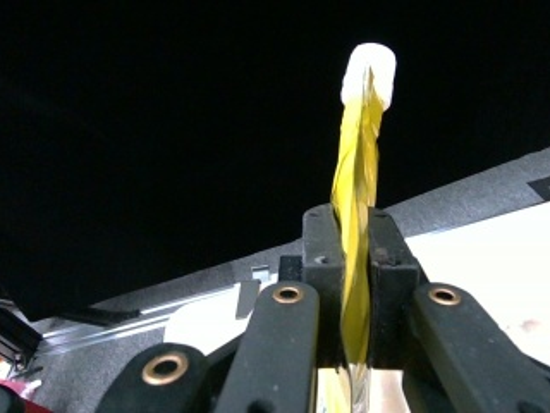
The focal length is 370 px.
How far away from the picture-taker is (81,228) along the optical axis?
97.0 centimetres

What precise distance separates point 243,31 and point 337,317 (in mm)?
746

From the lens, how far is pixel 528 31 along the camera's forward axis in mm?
777

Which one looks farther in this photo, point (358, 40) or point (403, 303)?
point (358, 40)

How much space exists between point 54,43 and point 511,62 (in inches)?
37.79

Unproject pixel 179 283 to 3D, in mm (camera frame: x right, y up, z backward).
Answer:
(-322, -263, -1313)

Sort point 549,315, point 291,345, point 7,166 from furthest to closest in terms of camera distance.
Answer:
point 7,166 → point 549,315 → point 291,345

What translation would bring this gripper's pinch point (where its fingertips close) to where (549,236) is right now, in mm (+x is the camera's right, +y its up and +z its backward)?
(241, -22, -220)

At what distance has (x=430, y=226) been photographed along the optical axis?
43.91 inches

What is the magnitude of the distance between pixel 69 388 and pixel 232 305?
3.387 feet

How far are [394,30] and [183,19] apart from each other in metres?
0.42

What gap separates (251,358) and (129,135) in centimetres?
85.9

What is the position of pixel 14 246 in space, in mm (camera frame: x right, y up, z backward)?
(-644, -101, -983)

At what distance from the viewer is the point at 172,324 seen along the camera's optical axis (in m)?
0.39

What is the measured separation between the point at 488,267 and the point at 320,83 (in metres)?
0.59

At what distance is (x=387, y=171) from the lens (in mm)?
985

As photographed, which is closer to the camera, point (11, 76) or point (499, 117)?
point (11, 76)

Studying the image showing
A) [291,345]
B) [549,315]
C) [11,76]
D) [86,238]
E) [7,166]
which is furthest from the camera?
[86,238]

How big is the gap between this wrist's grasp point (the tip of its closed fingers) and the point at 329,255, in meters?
0.04

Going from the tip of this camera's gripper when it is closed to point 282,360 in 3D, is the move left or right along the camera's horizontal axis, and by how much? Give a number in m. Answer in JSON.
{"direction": "left", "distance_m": 0.017}

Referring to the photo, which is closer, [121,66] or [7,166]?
[121,66]

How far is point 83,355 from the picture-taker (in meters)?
1.21

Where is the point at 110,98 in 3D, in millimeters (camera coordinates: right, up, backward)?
(-330, 218, -787)

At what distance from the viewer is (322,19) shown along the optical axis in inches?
28.44

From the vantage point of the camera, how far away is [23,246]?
38.83 inches

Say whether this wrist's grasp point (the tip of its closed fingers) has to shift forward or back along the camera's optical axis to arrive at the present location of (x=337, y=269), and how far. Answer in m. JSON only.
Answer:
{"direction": "back", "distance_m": 0.038}

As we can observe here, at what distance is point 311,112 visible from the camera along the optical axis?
2.778 feet
